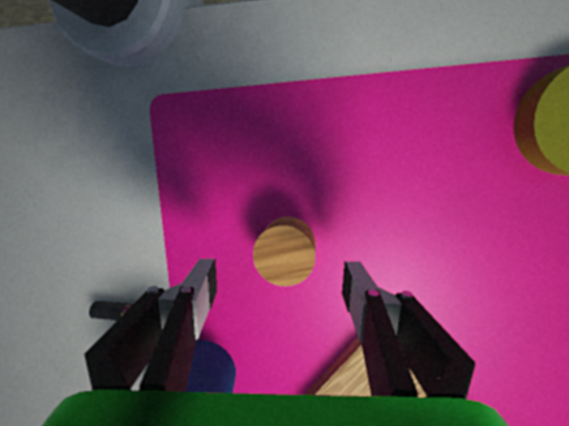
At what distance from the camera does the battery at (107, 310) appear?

roughly 23.9 cm

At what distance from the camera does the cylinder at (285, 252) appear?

roughly 19.2 cm

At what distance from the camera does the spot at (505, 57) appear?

roughly 18.9 cm

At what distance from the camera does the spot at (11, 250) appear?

roughly 25.6 cm

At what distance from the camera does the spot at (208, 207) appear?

roughly 22.7 cm

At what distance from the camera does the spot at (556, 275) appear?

roughly 20.7 cm

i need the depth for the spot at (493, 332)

roughly 21.9 cm

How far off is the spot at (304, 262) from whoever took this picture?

roughly 19.2 cm

